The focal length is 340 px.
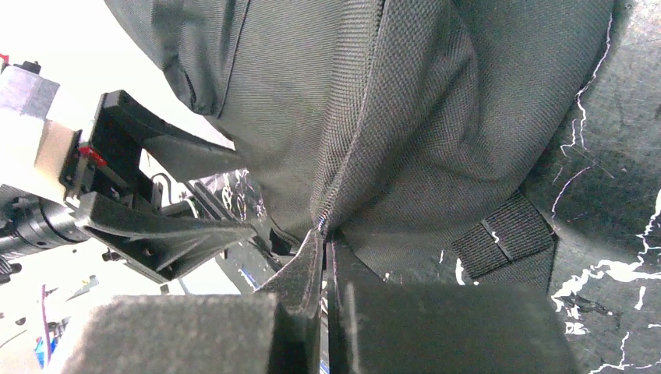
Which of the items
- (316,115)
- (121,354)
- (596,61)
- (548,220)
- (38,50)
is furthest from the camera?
(38,50)

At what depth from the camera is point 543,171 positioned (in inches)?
6.15

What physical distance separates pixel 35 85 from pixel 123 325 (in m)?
0.21

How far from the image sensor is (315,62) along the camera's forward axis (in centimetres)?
19.6

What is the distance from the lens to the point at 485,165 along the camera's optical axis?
149 millimetres

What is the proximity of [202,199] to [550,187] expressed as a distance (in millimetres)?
515

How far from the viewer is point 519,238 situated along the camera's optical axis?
0.566 feet

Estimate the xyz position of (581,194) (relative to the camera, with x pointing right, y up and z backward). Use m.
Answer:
(0.110, -0.002, -0.147)

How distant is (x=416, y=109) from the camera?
0.12 metres

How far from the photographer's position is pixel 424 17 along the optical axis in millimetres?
100

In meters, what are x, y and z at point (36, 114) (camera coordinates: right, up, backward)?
(-0.157, 0.041, -0.178)

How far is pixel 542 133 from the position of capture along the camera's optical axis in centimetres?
14.1

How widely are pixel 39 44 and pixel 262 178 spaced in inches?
22.74

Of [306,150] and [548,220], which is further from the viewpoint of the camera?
[306,150]

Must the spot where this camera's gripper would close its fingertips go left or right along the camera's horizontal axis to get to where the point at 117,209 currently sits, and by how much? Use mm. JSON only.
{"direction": "left", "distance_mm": 127}

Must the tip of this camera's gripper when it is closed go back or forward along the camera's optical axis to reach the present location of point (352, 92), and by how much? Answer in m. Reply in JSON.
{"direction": "back", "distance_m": 0.036}

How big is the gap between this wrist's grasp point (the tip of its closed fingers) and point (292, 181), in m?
0.11

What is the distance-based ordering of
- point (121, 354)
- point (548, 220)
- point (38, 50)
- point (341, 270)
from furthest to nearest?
point (38, 50) → point (548, 220) → point (341, 270) → point (121, 354)

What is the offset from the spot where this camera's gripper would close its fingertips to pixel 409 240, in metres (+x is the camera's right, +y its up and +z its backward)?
(0.051, -0.010, -0.035)

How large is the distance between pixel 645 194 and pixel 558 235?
0.04m

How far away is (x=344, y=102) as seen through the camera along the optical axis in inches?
4.60

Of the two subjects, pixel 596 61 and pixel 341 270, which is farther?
pixel 596 61

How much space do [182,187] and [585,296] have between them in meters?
0.61

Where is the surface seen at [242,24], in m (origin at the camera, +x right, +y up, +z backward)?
(-0.058, 0.109, -0.221)

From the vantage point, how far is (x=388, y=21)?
0.324 ft

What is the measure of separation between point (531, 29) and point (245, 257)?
1.464 ft

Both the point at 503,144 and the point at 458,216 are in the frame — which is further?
the point at 458,216
